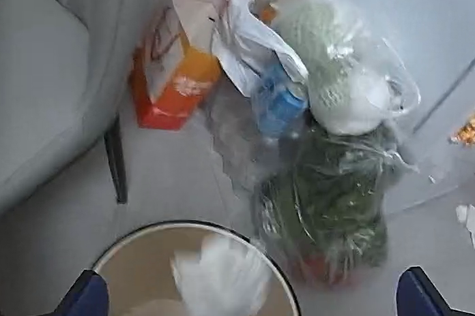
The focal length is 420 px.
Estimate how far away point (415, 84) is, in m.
0.70
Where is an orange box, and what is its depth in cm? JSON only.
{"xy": [176, 69], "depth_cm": 84.9}
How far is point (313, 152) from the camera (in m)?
0.77
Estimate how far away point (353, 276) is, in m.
0.85
